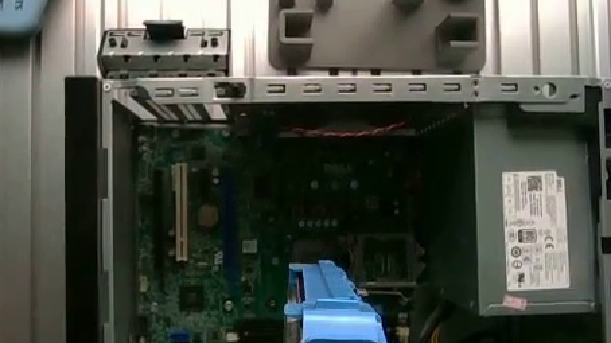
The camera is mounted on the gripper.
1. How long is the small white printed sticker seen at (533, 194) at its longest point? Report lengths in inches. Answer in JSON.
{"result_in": 3.0}
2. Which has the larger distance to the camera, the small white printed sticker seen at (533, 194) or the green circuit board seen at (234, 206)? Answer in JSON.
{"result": "green circuit board"}
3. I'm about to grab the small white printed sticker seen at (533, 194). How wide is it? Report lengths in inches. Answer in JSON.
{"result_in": 1.7}
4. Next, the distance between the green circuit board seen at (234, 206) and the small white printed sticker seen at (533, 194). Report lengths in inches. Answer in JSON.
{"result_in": 9.7}
